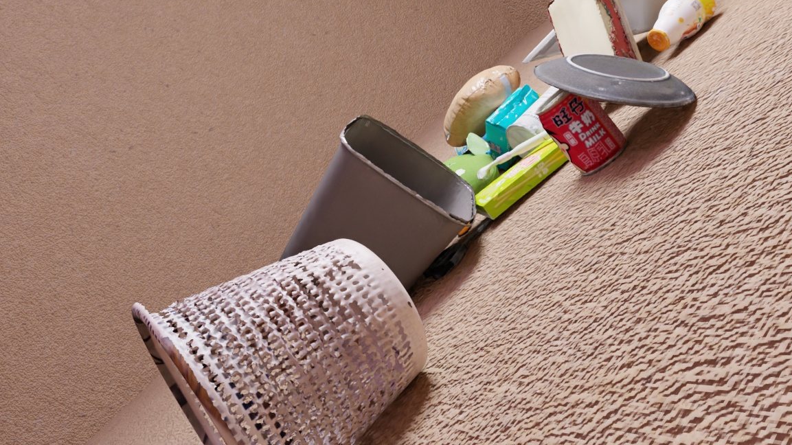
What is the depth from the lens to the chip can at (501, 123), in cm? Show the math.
Edges: (457, 154), (529, 85)
Actual size across the view ≈ 19.3 cm
Size in pixels = sqrt((529 - 457)^2 + (154 - 85)^2) = 100 px
Focal length ≈ 630 px
Distance from the camera = focal length * actual size / size in pixels = 630 * 19.3 / 100 = 121.6 cm
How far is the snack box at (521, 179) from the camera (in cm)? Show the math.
Edges: (478, 213), (559, 148)
Actual size across the view ≈ 14.3 cm
Size in pixels = sqrt((559 - 478)^2 + (213 - 148)^2) = 104 px
Distance from the camera = focal length * actual size / size in pixels = 630 * 14.3 / 104 = 86.6 cm
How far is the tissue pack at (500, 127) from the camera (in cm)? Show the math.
Edges: (530, 87), (498, 168)
Actual size across the view ≈ 14.3 cm
Size in pixels = sqrt((530 - 498)^2 + (168 - 87)^2) = 87 px
Distance from the camera = focal length * actual size / size in pixels = 630 * 14.3 / 87 = 103.6 cm
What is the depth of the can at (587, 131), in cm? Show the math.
Edges: (553, 94), (609, 163)
Actual size across the view ≈ 10.3 cm
Size in pixels = sqrt((609 - 553)^2 + (163 - 94)^2) = 89 px
Distance from the camera = focal length * actual size / size in pixels = 630 * 10.3 / 89 = 72.9 cm
